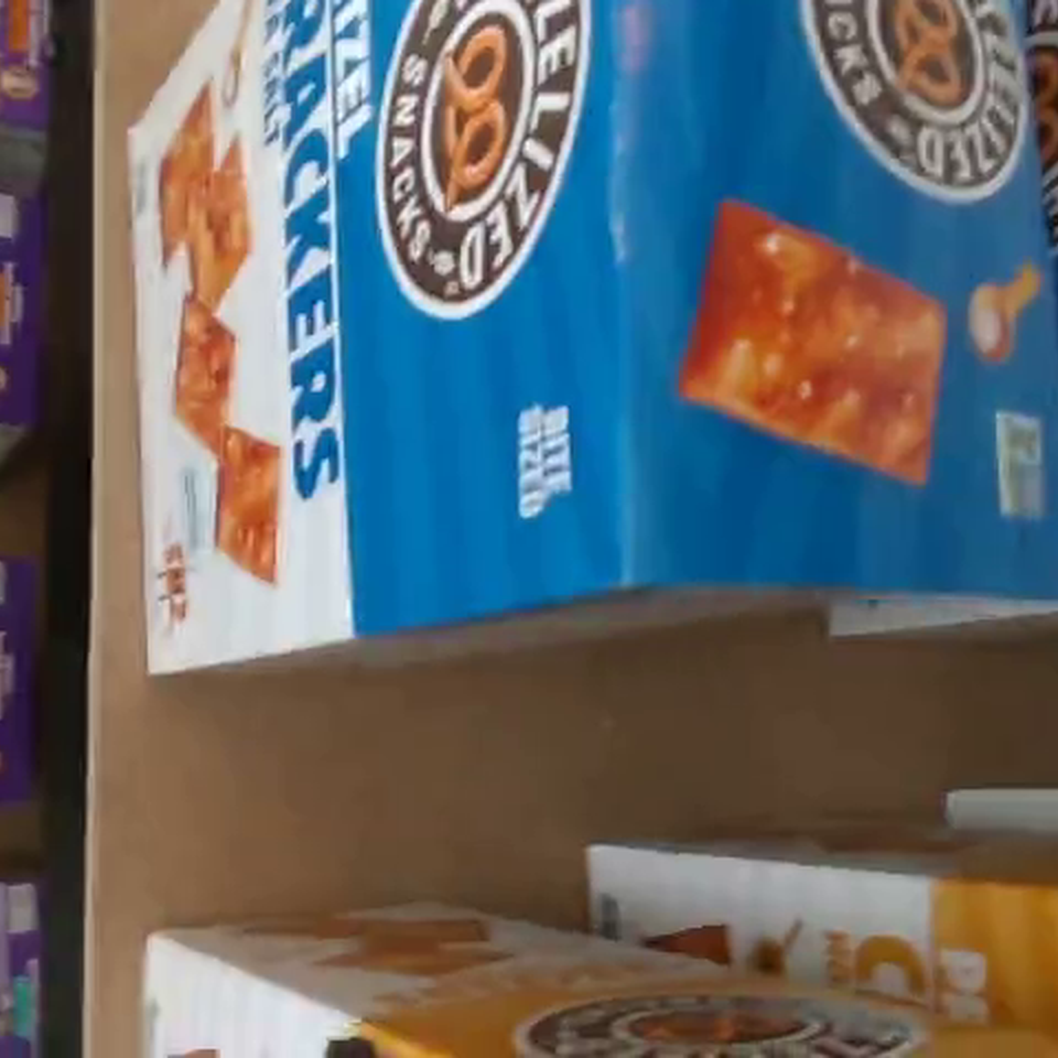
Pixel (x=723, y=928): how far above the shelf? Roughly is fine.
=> 6 centimeters
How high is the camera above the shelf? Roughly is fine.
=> 33 centimeters
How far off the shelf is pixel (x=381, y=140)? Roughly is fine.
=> 15 centimeters
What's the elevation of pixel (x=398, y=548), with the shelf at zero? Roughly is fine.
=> 15 centimeters
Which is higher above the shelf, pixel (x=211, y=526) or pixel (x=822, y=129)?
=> Pixel (x=822, y=129)
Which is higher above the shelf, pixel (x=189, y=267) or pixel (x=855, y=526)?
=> Pixel (x=855, y=526)
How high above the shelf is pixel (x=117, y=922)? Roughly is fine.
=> 0 centimeters
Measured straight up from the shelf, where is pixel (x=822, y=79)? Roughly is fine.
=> 22 centimeters
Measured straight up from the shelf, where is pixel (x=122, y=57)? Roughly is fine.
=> 0 centimeters
